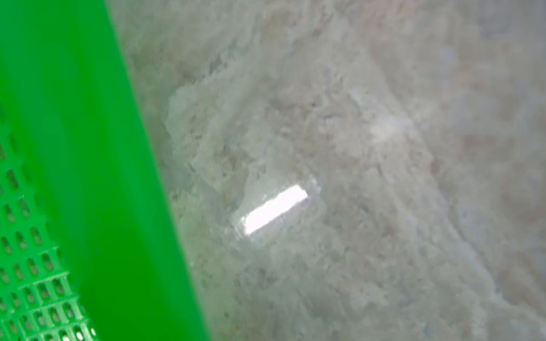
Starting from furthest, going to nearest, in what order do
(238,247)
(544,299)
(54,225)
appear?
(544,299)
(238,247)
(54,225)

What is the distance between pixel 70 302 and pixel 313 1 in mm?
133

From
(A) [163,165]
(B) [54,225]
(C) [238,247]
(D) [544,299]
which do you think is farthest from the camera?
(D) [544,299]

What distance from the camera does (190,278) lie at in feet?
0.512

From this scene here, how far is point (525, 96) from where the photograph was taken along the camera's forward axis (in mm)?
168

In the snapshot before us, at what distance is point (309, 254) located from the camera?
16.9 cm

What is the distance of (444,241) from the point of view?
0.597 ft

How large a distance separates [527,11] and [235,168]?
10.7 centimetres

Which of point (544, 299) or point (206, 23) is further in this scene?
point (544, 299)

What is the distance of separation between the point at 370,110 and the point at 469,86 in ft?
0.111

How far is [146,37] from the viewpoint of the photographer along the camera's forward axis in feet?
0.402

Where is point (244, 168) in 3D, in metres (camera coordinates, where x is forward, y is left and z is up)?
(0.148, 0.012, 0.001)

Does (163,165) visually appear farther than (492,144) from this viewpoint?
No

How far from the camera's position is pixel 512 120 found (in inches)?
6.71

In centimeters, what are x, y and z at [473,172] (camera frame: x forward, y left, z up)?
(17.4, -7.0, 0.0)

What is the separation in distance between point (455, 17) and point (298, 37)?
0.052 m

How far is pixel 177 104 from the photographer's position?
0.436 feet

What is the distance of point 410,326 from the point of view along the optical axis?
194 millimetres

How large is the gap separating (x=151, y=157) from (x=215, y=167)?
2.5 centimetres

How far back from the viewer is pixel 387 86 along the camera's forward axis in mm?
152

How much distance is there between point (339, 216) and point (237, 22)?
0.265 feet

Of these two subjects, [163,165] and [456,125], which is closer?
[163,165]

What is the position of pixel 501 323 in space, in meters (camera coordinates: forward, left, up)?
(0.205, -0.090, -0.059)
